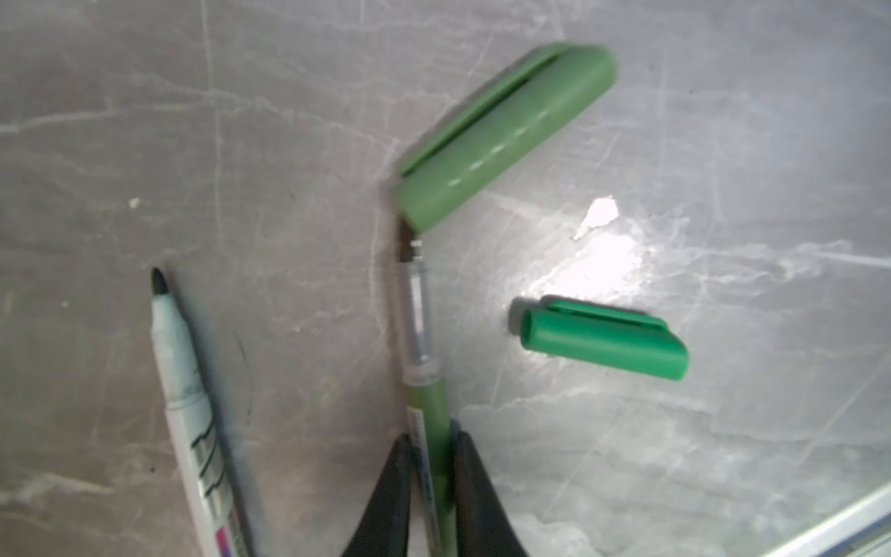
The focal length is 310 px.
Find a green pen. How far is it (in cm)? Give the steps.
Location: (422, 374)
Opposite edges: (405, 391), (445, 386)
Span in pixels = √((445 − 405)² + (391 − 386)²) = 40 px
Real span ≈ 1.1 cm
Distance = focal length × real span / span in pixels = 310 × 1.1 / 40 = 8.5 cm
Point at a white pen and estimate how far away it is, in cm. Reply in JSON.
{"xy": [190, 416], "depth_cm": 8.6}
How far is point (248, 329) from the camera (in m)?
0.090
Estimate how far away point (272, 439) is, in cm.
9.5
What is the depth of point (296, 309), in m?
0.089
